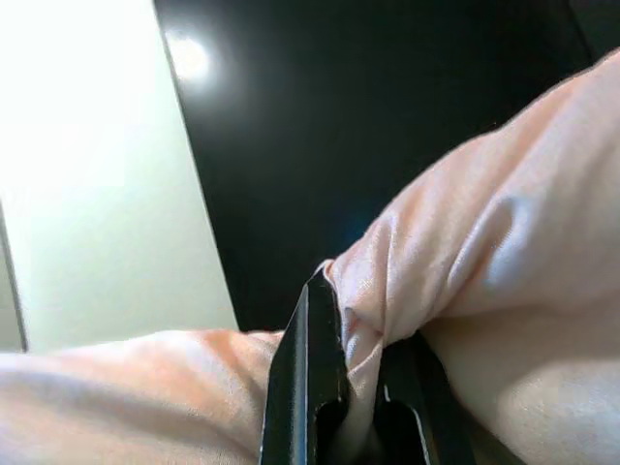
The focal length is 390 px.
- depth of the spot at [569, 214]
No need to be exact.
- Relative to the camera, the spot at [569, 214] sits at a depth of 62 mm.
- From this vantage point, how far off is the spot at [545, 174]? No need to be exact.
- In this image, the depth of the spot at [545, 174] is roughly 63 mm.
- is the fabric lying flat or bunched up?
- it's bunched up, with folds gathering toward the gripper.
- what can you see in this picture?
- pale peach cloth, black gripper jaws, a dark shiny surface and a whitish panel
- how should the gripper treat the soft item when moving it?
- keep a steady hold on it and move slowly so it doesn't slip or snag.
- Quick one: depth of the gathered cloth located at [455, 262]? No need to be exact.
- Relative to the camera, the gathered cloth located at [455, 262] sits at a depth of 67 mm.
